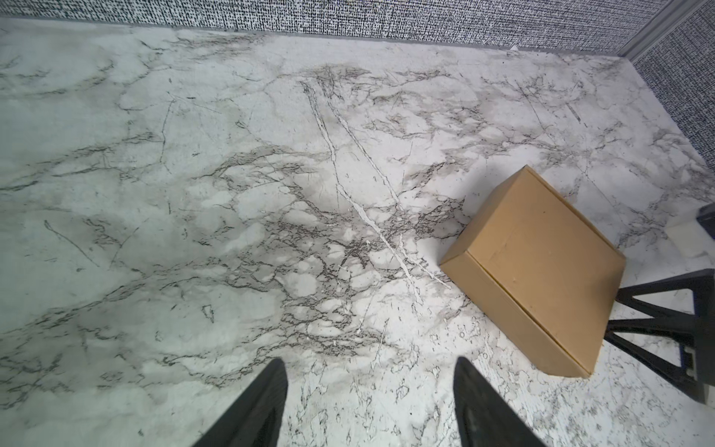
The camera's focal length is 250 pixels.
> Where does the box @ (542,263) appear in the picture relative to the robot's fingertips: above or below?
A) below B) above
B
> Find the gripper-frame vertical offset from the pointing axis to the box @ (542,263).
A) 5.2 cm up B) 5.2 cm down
B
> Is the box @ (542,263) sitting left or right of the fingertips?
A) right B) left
A
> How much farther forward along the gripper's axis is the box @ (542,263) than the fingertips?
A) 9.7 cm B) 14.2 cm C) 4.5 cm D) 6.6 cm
B
